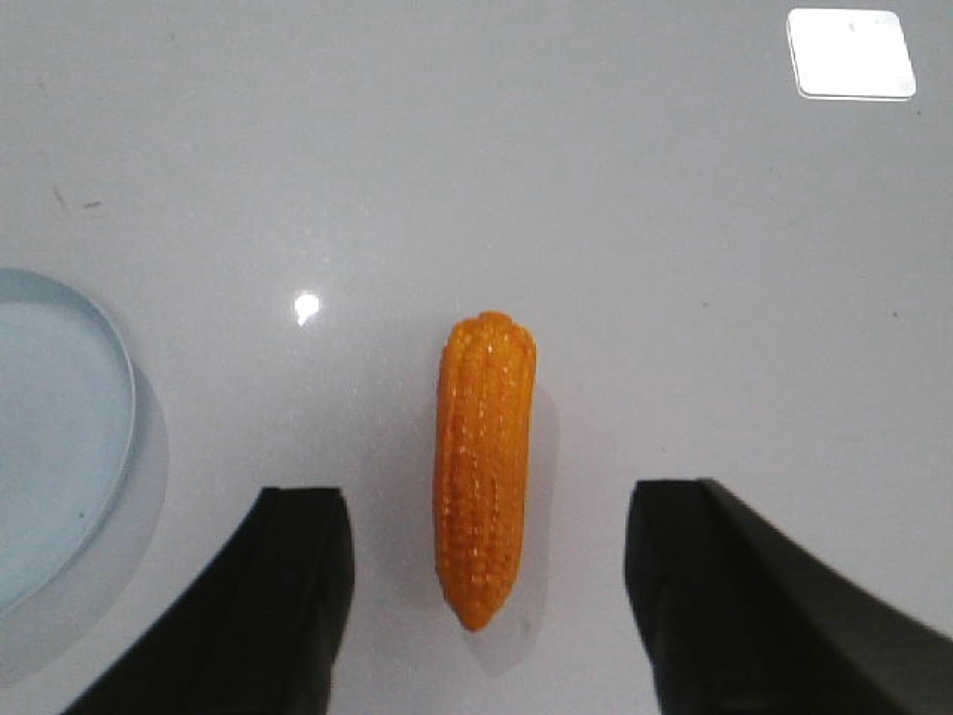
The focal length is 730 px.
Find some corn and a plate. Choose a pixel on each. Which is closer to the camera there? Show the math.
Corn: pixel (487, 368), depth ≈ 33.4 cm
Plate: pixel (67, 383), depth ≈ 37.7 cm
Depths: 33.4 < 37.7
Answer: corn
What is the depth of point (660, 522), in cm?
10.4
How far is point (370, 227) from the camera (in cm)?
42.1
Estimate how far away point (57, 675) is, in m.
0.319
